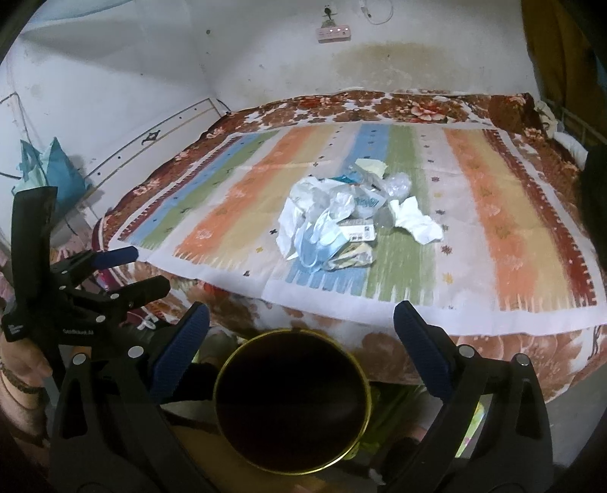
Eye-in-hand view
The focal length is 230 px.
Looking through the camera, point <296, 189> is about 418 mm away.
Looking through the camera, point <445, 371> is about 63 mm away.
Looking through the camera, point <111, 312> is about 108 mm away.
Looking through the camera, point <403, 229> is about 402 mm away.
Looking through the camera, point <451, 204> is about 423 mm away.
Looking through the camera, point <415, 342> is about 91 mm away.
